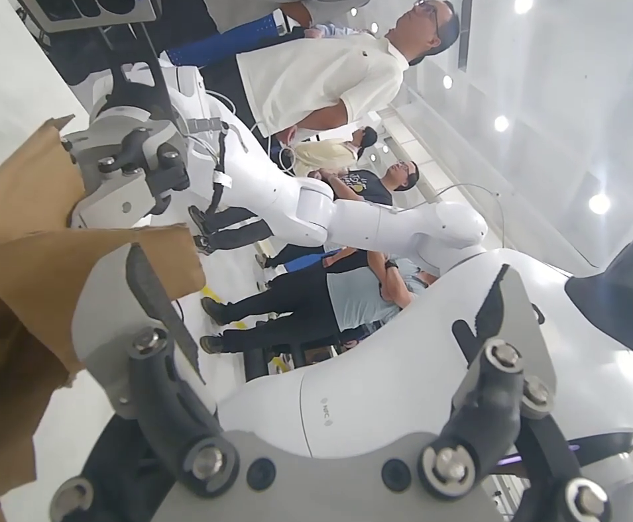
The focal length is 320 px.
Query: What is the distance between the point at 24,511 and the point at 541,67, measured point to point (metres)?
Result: About 4.021 m apart.
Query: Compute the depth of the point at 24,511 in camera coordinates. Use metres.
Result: Its depth is about 0.250 m.
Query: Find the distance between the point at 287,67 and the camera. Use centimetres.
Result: It's 112.7 cm away.
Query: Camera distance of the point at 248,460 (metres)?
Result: I'd say 0.062 m.
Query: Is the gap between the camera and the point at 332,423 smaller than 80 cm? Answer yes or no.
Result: yes
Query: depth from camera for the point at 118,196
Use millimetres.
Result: Maybe 156 mm.
